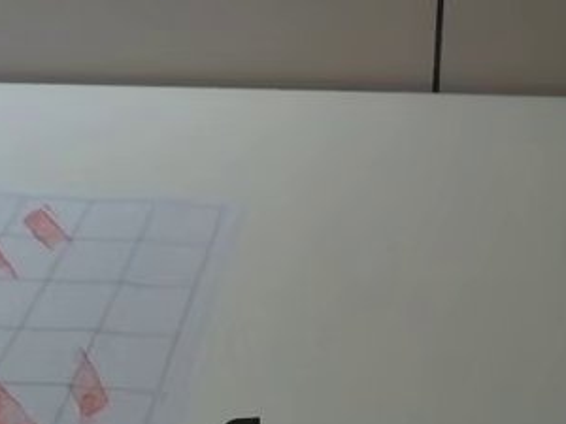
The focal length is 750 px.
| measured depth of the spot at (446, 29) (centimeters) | 48.3 |
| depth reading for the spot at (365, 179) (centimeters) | 44.1 |
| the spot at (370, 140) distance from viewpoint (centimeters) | 46.8 |
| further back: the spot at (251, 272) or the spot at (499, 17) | spot at (499, 17) |
